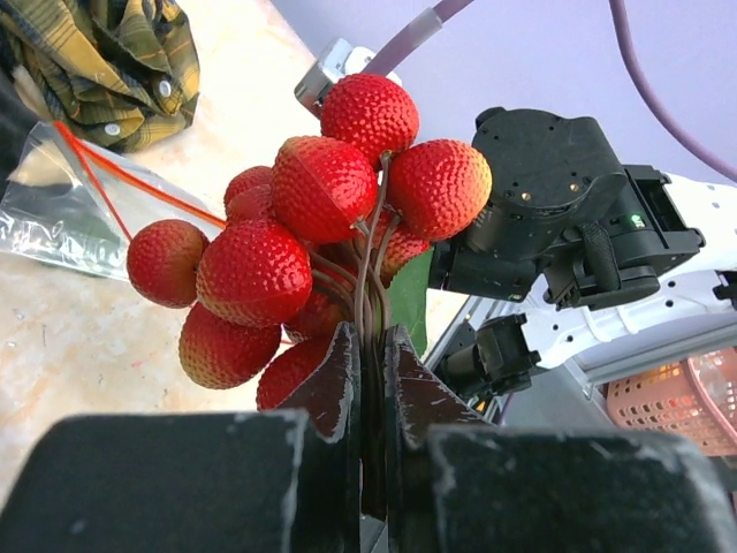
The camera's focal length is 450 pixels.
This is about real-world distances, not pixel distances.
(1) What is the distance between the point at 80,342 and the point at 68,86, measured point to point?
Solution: Roughly 20.8cm in a straight line.
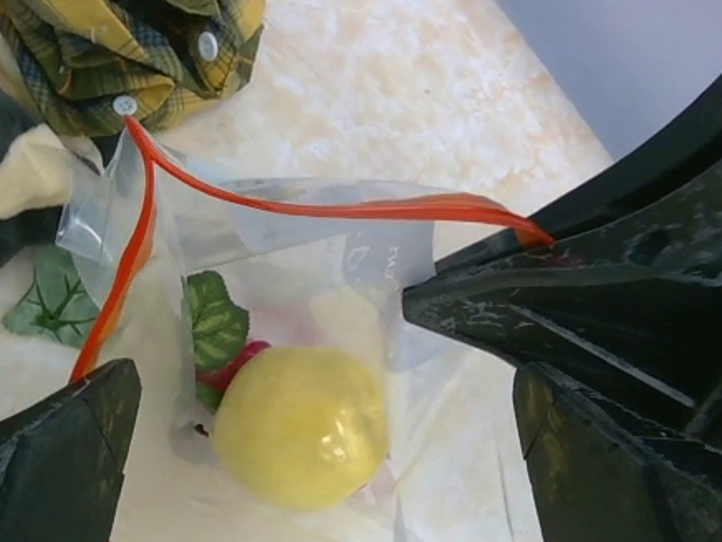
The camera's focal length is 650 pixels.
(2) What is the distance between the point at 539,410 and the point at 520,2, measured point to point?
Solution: Roughly 65.4cm in a straight line.
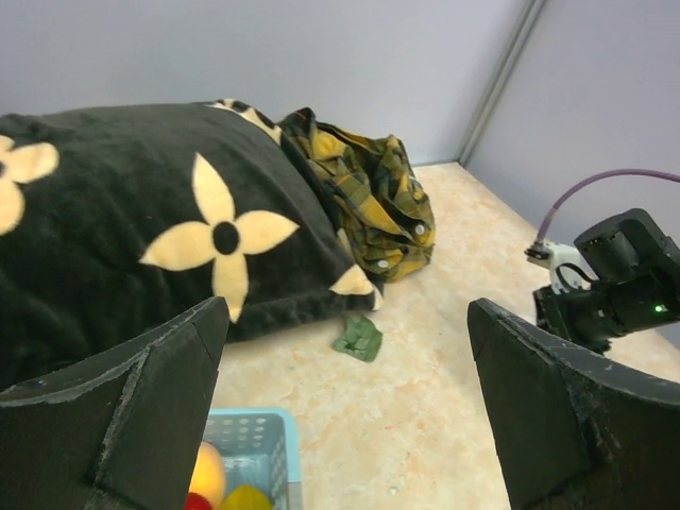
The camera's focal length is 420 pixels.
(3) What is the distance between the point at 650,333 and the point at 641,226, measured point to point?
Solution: Roughly 43.8cm in a straight line.
